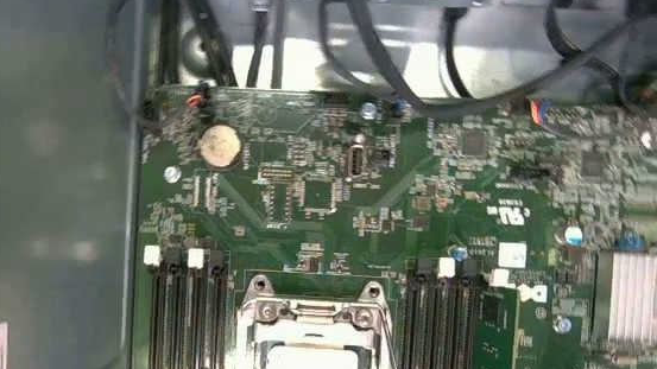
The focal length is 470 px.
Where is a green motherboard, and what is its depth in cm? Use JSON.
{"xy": [479, 222], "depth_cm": 22.9}
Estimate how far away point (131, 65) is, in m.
0.219
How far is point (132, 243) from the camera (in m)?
0.231
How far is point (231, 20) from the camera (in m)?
0.247
